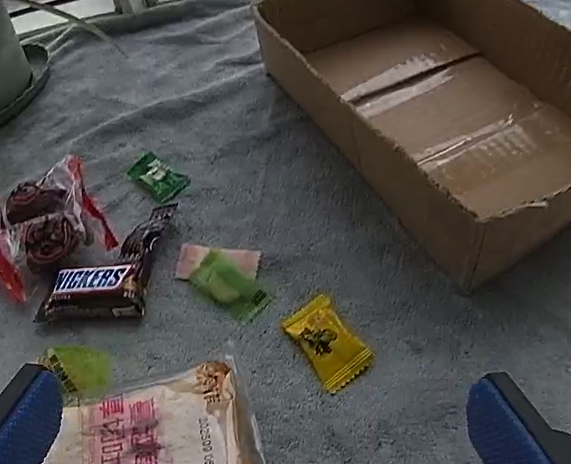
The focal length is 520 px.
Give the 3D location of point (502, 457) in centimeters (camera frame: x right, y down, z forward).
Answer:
(4.6, 4.7, 9.3)

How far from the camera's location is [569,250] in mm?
265

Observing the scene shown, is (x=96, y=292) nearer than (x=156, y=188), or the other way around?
(x=96, y=292)

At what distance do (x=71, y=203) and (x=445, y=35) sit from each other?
31.9cm

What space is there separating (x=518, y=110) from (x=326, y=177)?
149mm

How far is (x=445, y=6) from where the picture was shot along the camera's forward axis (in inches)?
15.43

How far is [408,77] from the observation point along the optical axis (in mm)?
367

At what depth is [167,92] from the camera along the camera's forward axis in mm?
411

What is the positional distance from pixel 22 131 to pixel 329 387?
1.165ft

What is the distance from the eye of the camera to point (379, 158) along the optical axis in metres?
0.270

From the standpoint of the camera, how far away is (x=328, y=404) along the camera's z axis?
0.237 m

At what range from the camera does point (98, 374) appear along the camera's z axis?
24.9 cm

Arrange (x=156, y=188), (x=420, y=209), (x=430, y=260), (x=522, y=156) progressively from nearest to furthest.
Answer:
1. (x=420, y=209)
2. (x=430, y=260)
3. (x=522, y=156)
4. (x=156, y=188)

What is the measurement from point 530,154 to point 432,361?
15.6 cm

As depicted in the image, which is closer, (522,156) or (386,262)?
(386,262)

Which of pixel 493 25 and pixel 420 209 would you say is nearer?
pixel 420 209

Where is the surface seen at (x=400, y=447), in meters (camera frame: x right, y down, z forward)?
(0.053, 0.098, 0.218)

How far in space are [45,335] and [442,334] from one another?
0.742ft

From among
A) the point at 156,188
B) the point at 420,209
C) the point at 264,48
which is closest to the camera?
the point at 420,209

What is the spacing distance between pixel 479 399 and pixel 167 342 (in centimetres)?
19.6

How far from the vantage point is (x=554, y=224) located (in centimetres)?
24.1

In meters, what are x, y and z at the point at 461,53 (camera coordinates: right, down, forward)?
(0.142, -0.142, 0.379)

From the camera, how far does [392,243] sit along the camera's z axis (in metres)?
0.287
